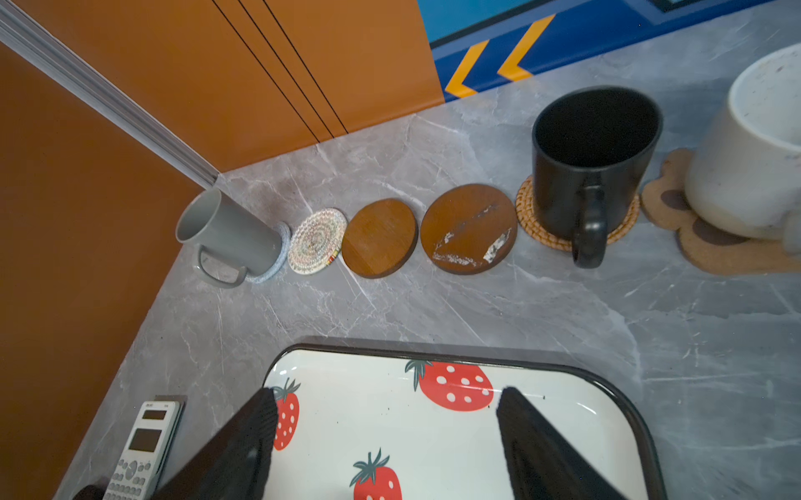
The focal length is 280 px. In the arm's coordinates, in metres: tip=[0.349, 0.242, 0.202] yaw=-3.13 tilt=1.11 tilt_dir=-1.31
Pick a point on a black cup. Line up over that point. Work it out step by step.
Black cup: at (596, 131)
Where the gripper would land: (483, 424)
Gap right in the image ≈ 0.143 m
Gap up in the image ≈ 0.198 m
Image right, in the arm's axes = (cos(yaw), sin(yaw)) = (cos(-3.13), sin(-3.13)) = (-1.000, -0.012)
Image up, in the arm's axes = (-sin(yaw), cos(yaw)) = (0.012, -1.000)
Move = gap right * image right + gap up * image up = 0.143 * (-1.000, -0.012) + 0.198 * (0.012, -1.000) = (-0.141, -0.200) m
Target = tip + move = (0.349, 0.242) + (-0.141, -0.200) = (0.208, 0.042) m
Distance to move = sqrt((-0.141)^2 + (-0.200)^2) = 0.245 m
Lined up already (within 0.02 m)? 0.245 >= 0.02, so no
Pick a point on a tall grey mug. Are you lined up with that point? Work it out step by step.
Tall grey mug: at (229, 235)
Where the gripper would land: (483, 424)
Gap right in the image ≈ -0.278 m
Gap up in the image ≈ 0.203 m
Image right, in the arm's axes = (cos(yaw), sin(yaw)) = (cos(-3.13), sin(-3.13)) = (-1.000, -0.012)
Image up, in the arm's axes = (-sin(yaw), cos(yaw)) = (0.012, -1.000)
Move = gap right * image right + gap up * image up = -0.278 * (-1.000, -0.012) + 0.203 * (0.012, -1.000) = (0.280, -0.200) m
Target = tip + move = (0.349, 0.242) + (0.280, -0.200) = (0.629, 0.042) m
Distance to move = sqrt(0.280^2 + (-0.200)^2) = 0.344 m
Lined up (within 0.02 m)? 0.344 >= 0.02, so no
